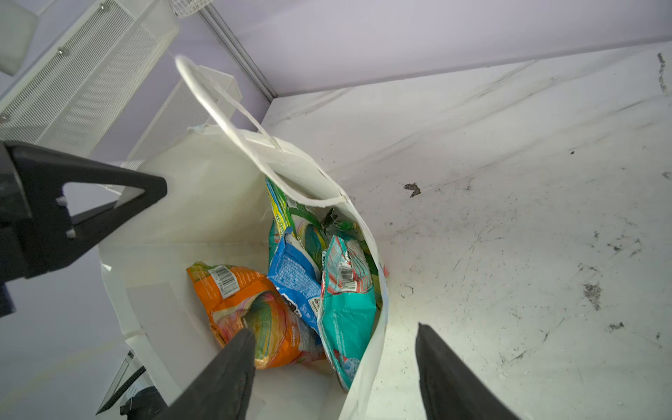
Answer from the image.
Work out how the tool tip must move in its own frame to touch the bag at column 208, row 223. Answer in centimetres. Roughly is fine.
In the end effector's own frame, reaching the bag at column 208, row 223 takes a move of 14 cm to the left, 5 cm down and 17 cm forward.
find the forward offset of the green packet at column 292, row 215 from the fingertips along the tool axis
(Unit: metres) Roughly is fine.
It's 0.16 m.
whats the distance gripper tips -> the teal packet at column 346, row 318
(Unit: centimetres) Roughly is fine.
14 cm, roughly.
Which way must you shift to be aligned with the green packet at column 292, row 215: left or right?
Left, I think.
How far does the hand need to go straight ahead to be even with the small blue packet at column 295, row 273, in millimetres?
Close to 102 mm.
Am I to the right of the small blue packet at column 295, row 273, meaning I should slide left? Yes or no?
Yes.
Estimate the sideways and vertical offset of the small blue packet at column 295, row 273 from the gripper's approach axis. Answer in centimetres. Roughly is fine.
The gripper should go 3 cm to the left and 6 cm down.
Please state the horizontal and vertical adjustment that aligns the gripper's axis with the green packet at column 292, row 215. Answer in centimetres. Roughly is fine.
The in-plane displacement from the gripper axis to the green packet at column 292, row 215 amounts to 4 cm to the left and 4 cm down.
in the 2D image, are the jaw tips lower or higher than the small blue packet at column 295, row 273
In the 2D image, the jaw tips appear lower than the small blue packet at column 295, row 273.
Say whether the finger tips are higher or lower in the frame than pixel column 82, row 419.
In the frame, the finger tips appear higher than pixel column 82, row 419.
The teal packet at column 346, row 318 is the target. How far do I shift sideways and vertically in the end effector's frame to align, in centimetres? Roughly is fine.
Aligning the claw with the teal packet at column 346, row 318 in the gripper's frame takes 2 cm to the right and 11 cm down.
